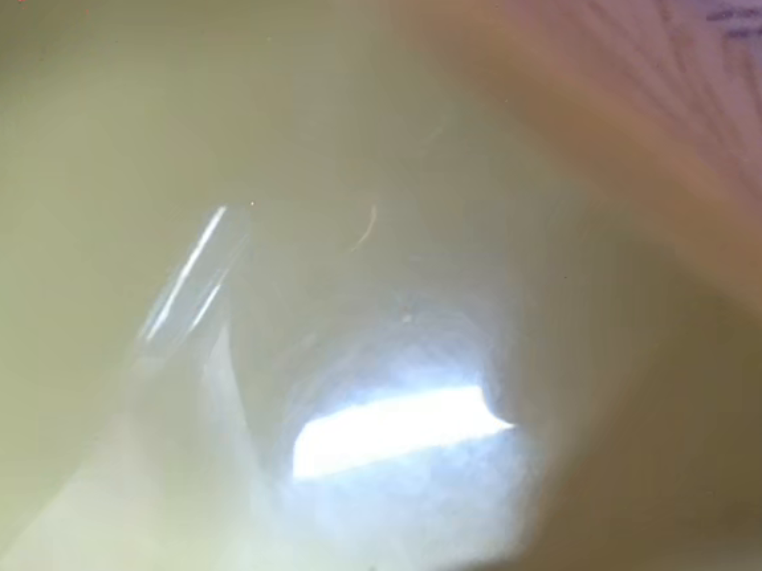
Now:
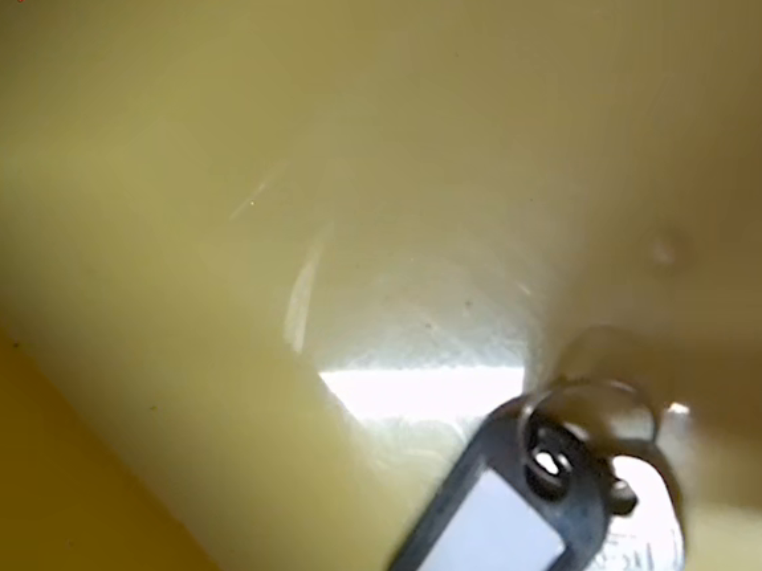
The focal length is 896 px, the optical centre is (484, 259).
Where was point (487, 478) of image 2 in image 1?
out of view
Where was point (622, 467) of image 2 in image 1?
out of view
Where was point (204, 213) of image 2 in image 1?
out of view
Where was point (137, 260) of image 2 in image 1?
out of view
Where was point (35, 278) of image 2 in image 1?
out of view
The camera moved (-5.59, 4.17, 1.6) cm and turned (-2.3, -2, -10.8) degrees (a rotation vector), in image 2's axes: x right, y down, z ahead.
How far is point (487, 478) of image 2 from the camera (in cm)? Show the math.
In image 1: out of view, so can't triangulate
Estimated depth ≈ 12.7 cm
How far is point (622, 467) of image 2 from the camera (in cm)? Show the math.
In image 1: out of view, so can't triangulate
Estimated depth ≈ 12.1 cm
